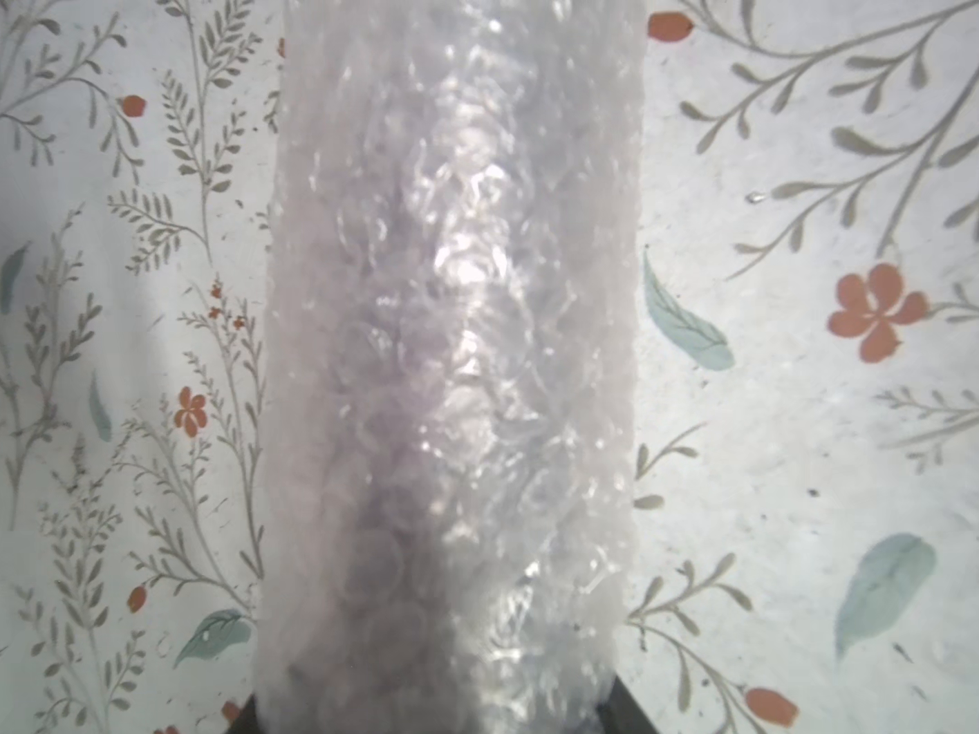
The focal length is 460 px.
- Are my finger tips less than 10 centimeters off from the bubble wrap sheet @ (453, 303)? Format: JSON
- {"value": true}
